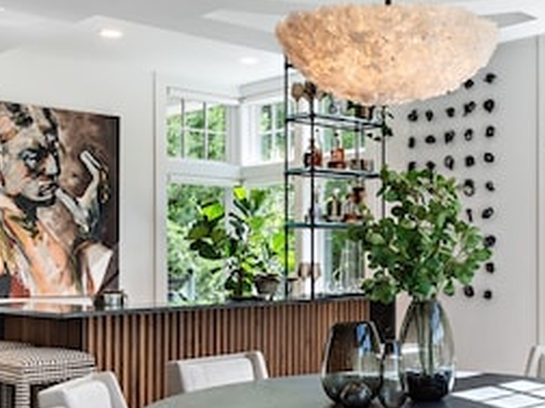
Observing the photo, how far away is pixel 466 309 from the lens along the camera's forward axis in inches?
222

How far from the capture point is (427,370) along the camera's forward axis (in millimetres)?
2878

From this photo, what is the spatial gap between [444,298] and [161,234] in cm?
256

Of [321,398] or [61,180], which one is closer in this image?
[321,398]

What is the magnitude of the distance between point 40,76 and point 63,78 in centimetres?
19

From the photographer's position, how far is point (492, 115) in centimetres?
553

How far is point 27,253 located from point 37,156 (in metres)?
0.73

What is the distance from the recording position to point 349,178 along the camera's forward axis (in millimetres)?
5898

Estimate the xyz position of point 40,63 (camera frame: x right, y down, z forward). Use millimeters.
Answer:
(-1709, -1035, 6674)

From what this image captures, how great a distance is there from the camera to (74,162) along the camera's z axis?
6.76m

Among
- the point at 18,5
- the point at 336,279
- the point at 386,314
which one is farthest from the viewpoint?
the point at 336,279

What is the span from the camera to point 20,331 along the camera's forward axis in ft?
17.0

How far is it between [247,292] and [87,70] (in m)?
2.49

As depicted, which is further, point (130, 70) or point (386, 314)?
point (130, 70)

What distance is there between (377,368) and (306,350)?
8.92 feet

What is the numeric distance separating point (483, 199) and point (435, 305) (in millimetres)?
2874

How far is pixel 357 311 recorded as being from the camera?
571 cm

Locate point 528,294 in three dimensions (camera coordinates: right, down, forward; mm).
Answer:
(1660, 586, 5248)

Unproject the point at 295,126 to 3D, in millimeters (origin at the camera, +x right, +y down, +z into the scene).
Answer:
(212, -659, 7301)

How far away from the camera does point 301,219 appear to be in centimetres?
742

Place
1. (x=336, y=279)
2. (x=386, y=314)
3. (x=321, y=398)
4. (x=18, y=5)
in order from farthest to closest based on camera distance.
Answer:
1. (x=336, y=279)
2. (x=386, y=314)
3. (x=18, y=5)
4. (x=321, y=398)

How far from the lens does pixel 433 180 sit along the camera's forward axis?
288cm
